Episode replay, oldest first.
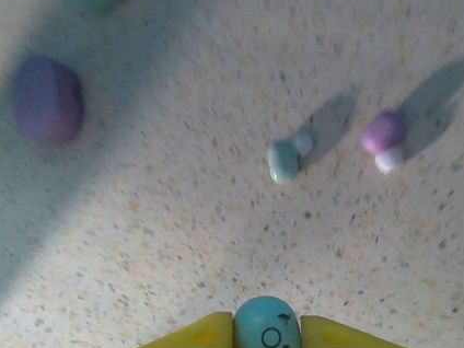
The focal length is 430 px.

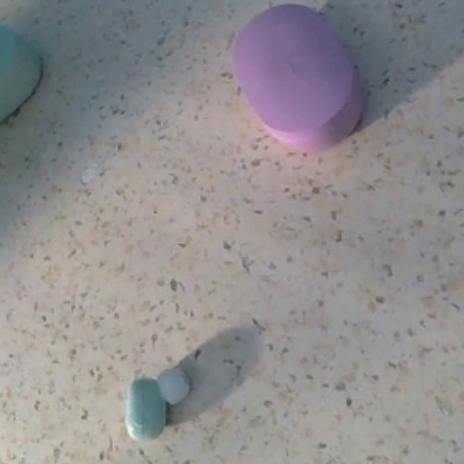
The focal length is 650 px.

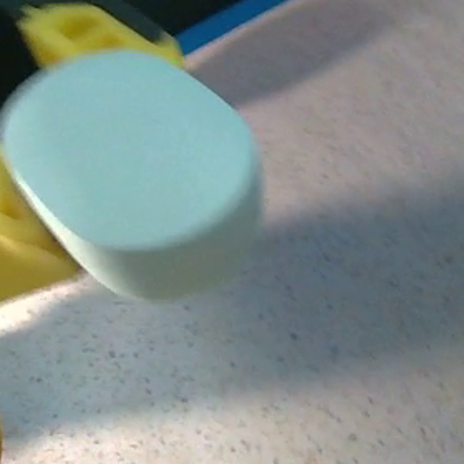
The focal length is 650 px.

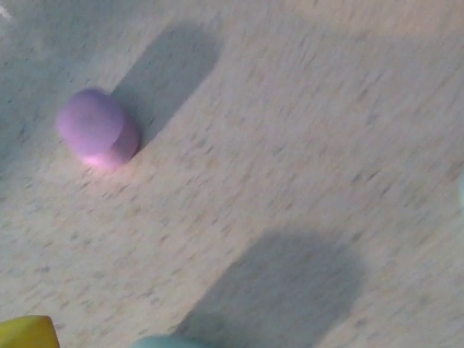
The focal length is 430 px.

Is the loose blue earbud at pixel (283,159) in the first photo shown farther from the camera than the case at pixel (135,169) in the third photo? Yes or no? Yes.
